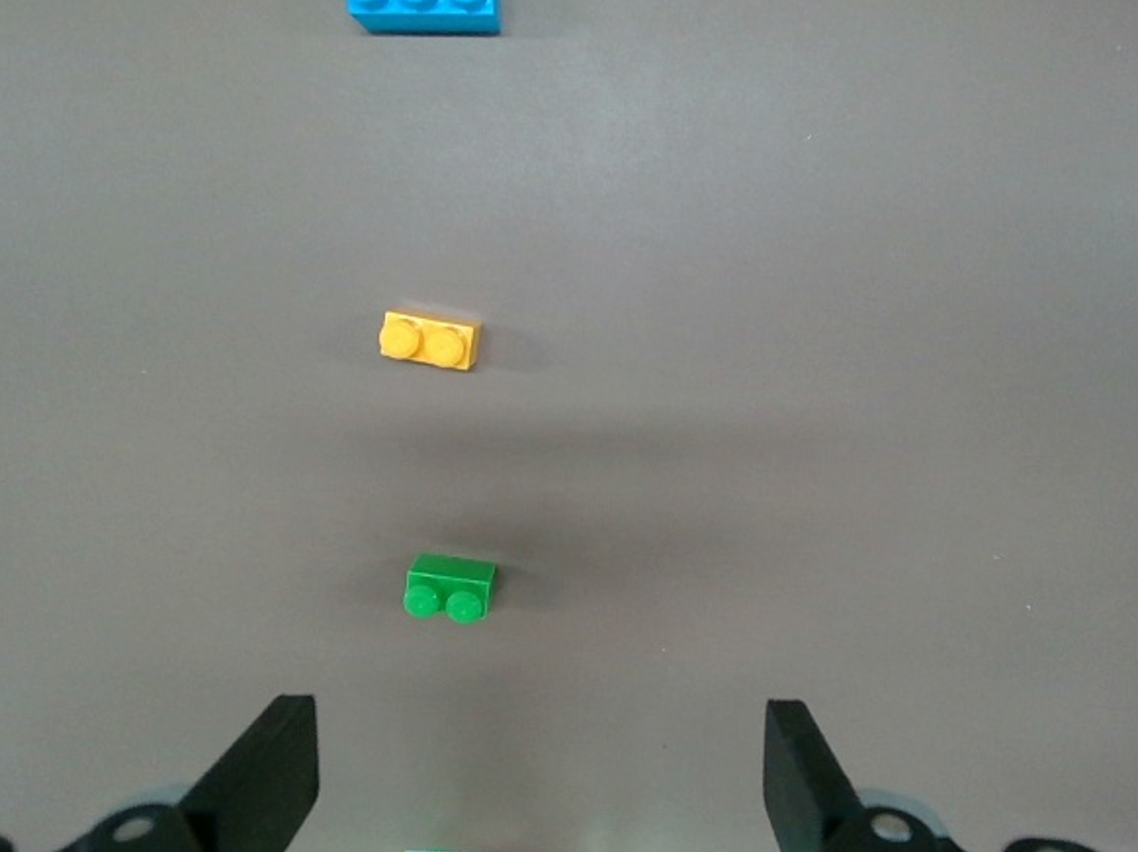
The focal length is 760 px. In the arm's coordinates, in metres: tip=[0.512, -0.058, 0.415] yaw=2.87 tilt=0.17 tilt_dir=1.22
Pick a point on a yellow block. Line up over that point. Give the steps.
Yellow block: at (415, 337)
Going straight down, the gripper lands at: (586, 369)
Gap right in the image ~ -0.118 m
Gap up in the image ~ 0.032 m
Image right, in the arm's axes = (cos(yaw), sin(yaw)) = (cos(2.87), sin(2.87)) = (-0.963, 0.268)
Image up, in the arm's axes = (-sin(yaw), cos(yaw)) = (-0.268, -0.963)
Move = gap right * image right + gap up * image up = -0.118 * (-0.963, 0.268) + 0.032 * (-0.268, -0.963) = (0.105, -0.062) m
New position = tip + move = (0.512, -0.058) + (0.105, -0.062) = (0.617, -0.120) m
Distance to move = sqrt(0.105**2 + (-0.062)**2) = 0.122 m
Lined up to begin with (within 0.02 m)? 0.122 >= 0.02, so no
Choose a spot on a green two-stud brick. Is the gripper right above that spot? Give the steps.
Green two-stud brick: at (444, 585)
Going straight down, the gripper lands at: (586, 369)
Gap right in the image ~ -0.109 m
Gap up in the image ~ -0.157 m
Image right, in the arm's axes = (cos(yaw), sin(yaw)) = (cos(2.87), sin(2.87)) = (-0.963, 0.268)
Image up, in the arm's axes = (-sin(yaw), cos(yaw)) = (-0.268, -0.963)
Move = gap right * image right + gap up * image up = -0.109 * (-0.963, 0.268) + (-0.157) * (-0.268, -0.963) = (0.147, 0.122) m
New position = tip + move = (0.512, -0.058) + (0.147, 0.122) = (0.659, 0.064) m
Distance to move = sqrt(0.147**2 + 0.122**2) = 0.191 m
Lined up (within 0.02 m)? 0.191 >= 0.02, so no
